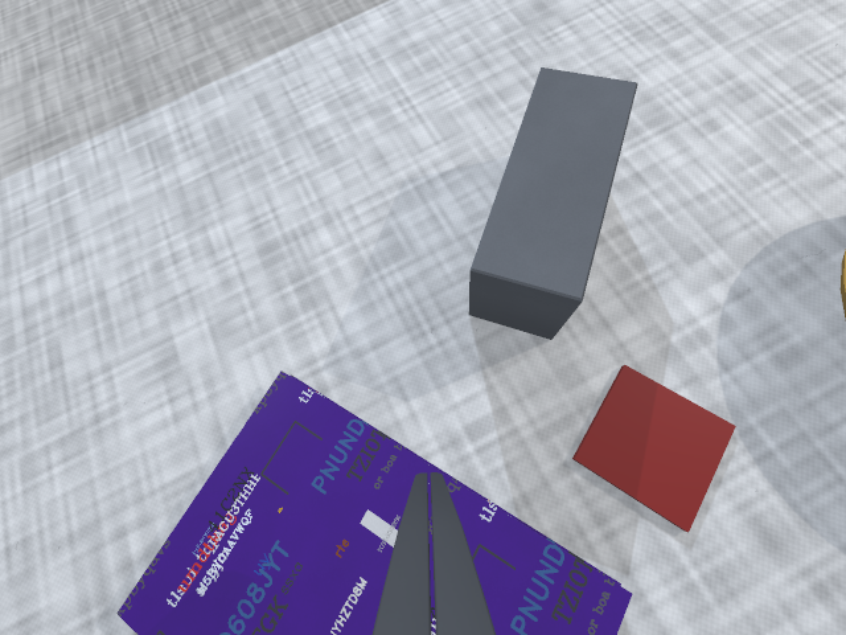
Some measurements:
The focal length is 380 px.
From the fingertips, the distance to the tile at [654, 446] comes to 11 cm.
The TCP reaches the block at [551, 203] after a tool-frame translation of 5 cm to the right, 7 cm up and 7 cm forward.
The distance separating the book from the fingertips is 8 cm.
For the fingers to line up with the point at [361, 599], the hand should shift 3 cm to the left.
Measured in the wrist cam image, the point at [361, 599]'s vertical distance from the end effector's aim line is 8 cm down.
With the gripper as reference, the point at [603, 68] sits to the right.
